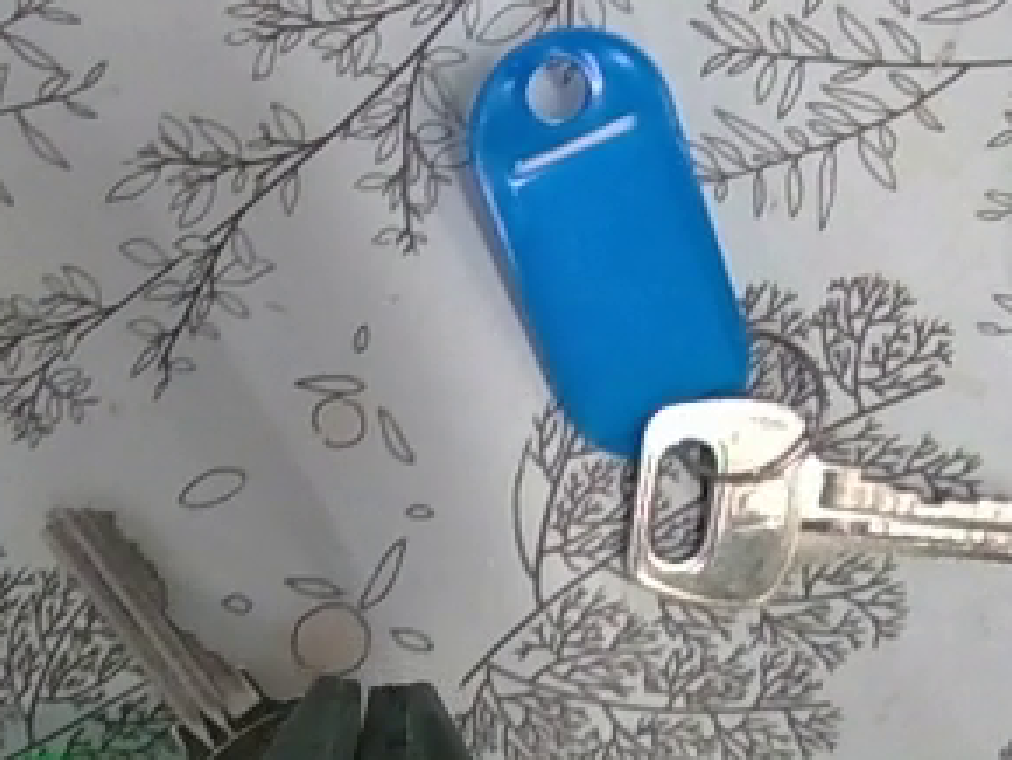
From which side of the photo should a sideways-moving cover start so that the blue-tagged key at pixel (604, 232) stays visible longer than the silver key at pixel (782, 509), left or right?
right
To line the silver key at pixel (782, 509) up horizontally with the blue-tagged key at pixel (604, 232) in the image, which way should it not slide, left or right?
right
